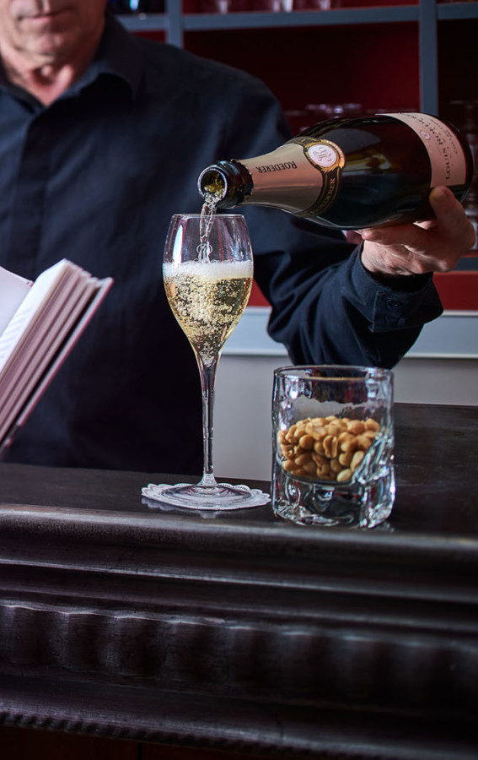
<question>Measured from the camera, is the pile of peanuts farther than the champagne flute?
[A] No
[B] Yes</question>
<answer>[A]</answer>
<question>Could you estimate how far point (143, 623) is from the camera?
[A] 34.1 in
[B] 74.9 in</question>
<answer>[A]</answer>
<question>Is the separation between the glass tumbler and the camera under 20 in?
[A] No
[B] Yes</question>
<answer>[A]</answer>
